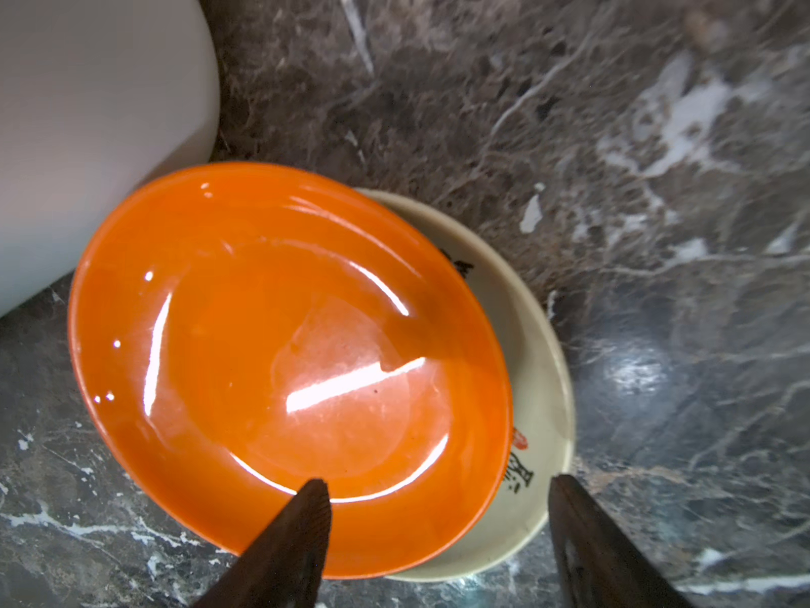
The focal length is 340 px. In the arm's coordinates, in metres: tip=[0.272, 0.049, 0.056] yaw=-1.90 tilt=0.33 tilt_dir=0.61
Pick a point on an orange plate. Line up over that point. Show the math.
Orange plate: pixel (284, 347)
Spot straight below the gripper: (457, 434)
Gap right in the image ≈ -0.066 m
Gap up in the image ≈ 0.024 m
Image right, in the arm's axes = (cos(yaw), sin(yaw)) = (cos(-1.90), sin(-1.90)) = (-0.323, -0.946)
Image up, in the arm's axes = (-sin(yaw), cos(yaw)) = (0.946, -0.323)
Move = gap right · image right + gap up · image up = -0.066 · (-0.323, -0.946) + 0.024 · (0.946, -0.323) = (0.044, 0.055) m
New position = tip + move = (0.272, 0.049) + (0.044, 0.055) = (0.316, 0.104) m
Distance to move = √(0.044² + 0.055²) = 0.070 m
Already lined up (within 0.02 m)? 0.070 ≥ 0.02, so no
